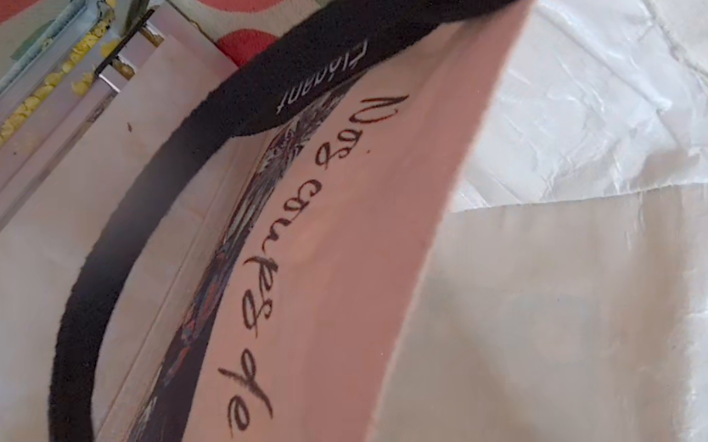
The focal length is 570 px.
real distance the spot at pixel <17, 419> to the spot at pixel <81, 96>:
17.5cm
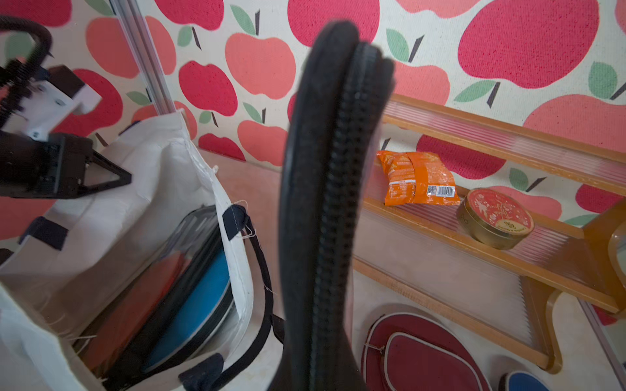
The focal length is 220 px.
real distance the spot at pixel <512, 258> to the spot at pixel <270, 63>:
60.6cm
